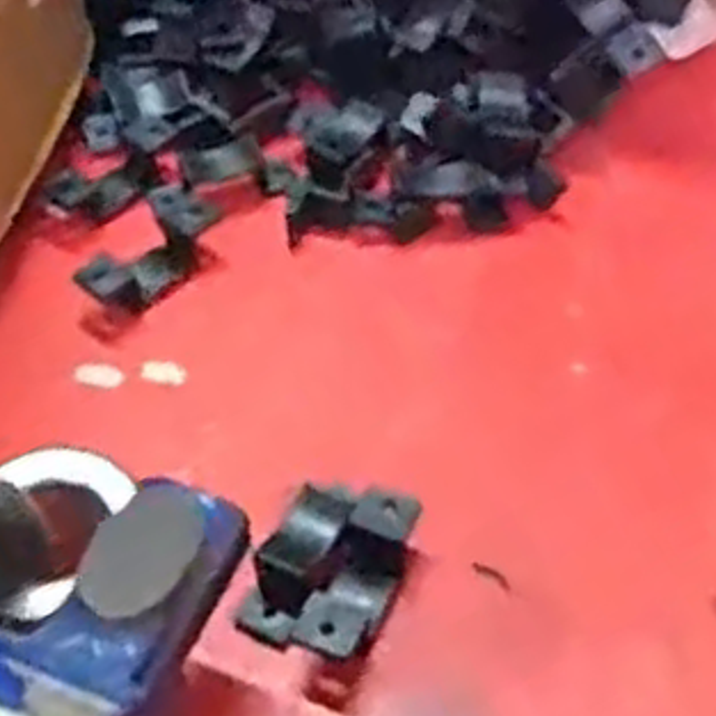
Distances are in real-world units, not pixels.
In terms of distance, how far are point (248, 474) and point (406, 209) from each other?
0.142 m

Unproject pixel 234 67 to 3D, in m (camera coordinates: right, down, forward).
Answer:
(-0.055, -0.130, 0.632)

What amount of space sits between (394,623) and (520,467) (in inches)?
3.54

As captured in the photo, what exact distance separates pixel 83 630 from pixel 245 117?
0.302 metres

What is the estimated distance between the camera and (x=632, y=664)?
0.487m

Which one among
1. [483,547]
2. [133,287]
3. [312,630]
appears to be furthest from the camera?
[133,287]

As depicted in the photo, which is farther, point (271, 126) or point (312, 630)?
point (271, 126)

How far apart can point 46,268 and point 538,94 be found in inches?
8.70

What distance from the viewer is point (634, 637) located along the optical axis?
0.494 m

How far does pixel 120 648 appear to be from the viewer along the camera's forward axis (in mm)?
385

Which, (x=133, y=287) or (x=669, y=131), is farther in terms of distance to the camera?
(x=669, y=131)

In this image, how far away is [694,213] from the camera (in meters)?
0.608

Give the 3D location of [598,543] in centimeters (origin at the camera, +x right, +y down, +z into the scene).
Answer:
(8.6, 6.6, 51.8)

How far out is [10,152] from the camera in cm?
56.2

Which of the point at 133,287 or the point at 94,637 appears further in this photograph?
the point at 133,287

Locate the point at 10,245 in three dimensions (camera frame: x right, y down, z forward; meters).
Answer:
(-0.147, -0.047, 0.603)

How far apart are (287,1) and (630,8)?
151 mm

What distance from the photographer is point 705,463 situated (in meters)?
0.540

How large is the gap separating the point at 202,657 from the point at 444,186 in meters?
0.236

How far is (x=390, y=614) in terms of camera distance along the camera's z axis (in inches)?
18.83

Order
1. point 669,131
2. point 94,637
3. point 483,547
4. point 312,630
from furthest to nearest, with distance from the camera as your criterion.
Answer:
1. point 669,131
2. point 483,547
3. point 312,630
4. point 94,637

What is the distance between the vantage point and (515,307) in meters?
0.578

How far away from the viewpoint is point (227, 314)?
22.52 inches
